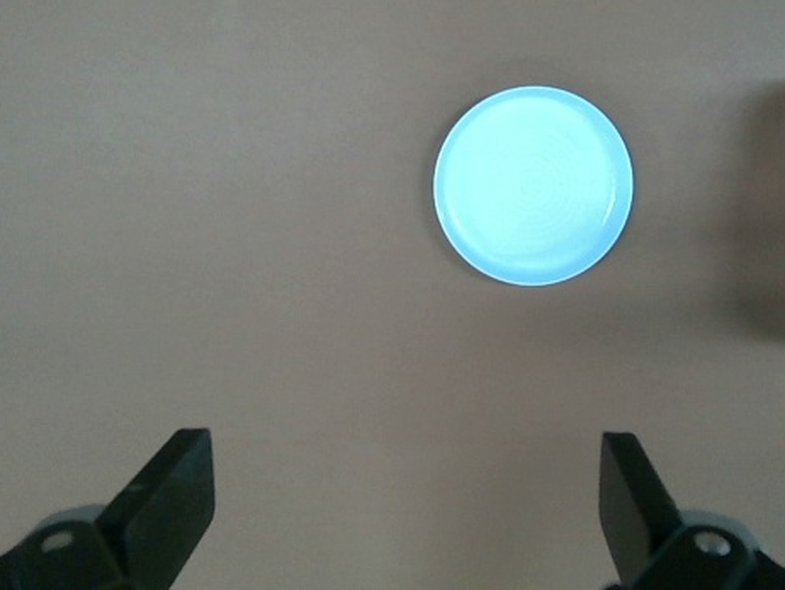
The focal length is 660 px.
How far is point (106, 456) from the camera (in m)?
0.651
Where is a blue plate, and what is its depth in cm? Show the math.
Pixel: (534, 174)
Opposite edges: (434, 186), (632, 186)
Size in the image = 632 - 434 = 198 px
Actual size ~ 18.7 cm
Distance = focal length * actual size / size in the image = 660 * 18.7 / 198 = 62.3 cm
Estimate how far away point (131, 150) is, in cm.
62.3
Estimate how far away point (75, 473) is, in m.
0.653
